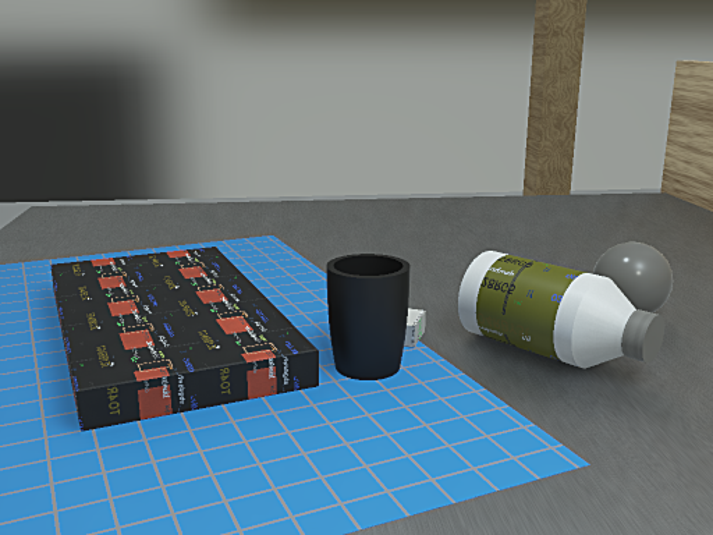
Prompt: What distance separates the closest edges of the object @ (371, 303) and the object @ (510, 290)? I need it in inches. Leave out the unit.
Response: 1.9

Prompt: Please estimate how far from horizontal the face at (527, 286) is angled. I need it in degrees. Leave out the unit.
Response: 46

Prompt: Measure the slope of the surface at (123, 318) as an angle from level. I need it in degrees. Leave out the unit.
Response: 0

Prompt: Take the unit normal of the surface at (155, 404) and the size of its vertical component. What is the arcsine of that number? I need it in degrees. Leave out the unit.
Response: 0

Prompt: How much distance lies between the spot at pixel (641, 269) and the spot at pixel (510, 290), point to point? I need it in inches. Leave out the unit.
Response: 4.6

